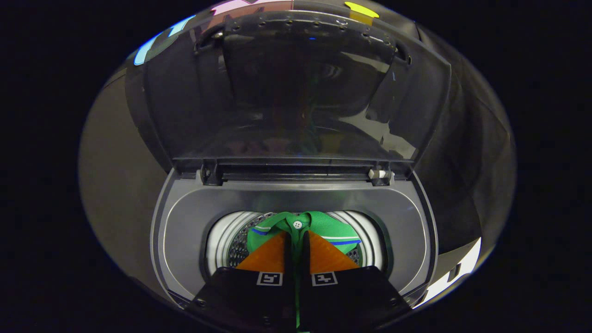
I want to know how far the spot at pixel (216, 177) is from the camera. In cm, please. Tell me briefly. I'd estimate 16.8 centimetres.
The spot at pixel (276, 228) and the spot at pixel (216, 177): distance? In cm, please. Tell me briefly. Estimated: 10.1 centimetres.
What's the camera's distance to the spot at pixel (207, 190)? In cm, please. Tell me briefly. Roughly 16.4 centimetres from the viewpoint.
What's the z-distance of the spot at pixel (303, 176) from the camera? In cm, please. Tell me briefly. Roughly 18.8 centimetres from the viewpoint.
Along the viewing direction, how far away is the spot at pixel (276, 228)? In cm, please. Tell me briefly. Its depth is about 14.8 centimetres.
